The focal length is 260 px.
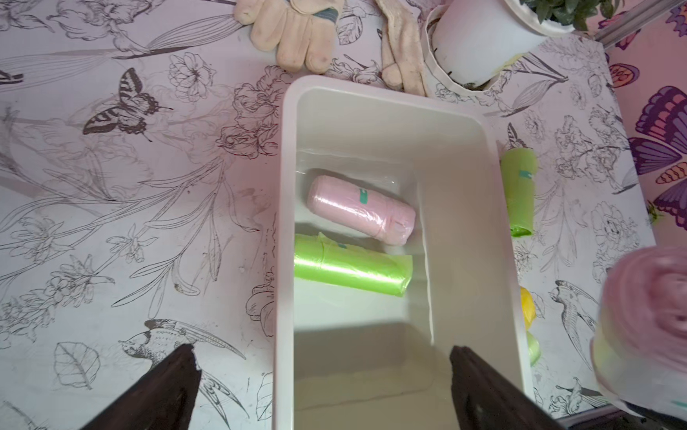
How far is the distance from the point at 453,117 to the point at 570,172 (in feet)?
1.43

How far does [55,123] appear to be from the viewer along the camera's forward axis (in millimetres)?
257

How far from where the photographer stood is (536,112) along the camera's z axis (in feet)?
1.77

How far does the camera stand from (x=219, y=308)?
28.3cm

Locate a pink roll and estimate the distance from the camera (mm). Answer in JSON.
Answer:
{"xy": [363, 210], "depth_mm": 318}

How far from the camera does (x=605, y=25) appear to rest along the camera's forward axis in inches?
26.79

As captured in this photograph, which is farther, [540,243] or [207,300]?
[540,243]

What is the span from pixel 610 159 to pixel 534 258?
0.33 m

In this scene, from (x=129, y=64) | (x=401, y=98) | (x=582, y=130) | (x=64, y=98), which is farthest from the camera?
(x=582, y=130)

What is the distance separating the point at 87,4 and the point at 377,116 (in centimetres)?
36.4

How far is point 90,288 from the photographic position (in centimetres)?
24.5

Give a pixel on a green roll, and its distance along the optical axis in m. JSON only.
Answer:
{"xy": [347, 266], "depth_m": 0.295}

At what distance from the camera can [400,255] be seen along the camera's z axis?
32.3 centimetres

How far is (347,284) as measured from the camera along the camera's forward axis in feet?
1.00

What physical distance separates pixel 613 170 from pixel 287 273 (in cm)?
74.1

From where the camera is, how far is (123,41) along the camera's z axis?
0.964ft

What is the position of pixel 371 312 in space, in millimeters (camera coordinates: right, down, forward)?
(35, 118, 344)

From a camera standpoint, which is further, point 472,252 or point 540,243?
point 540,243

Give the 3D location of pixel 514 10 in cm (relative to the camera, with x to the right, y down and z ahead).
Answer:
(20.4, -23.0, 32.9)
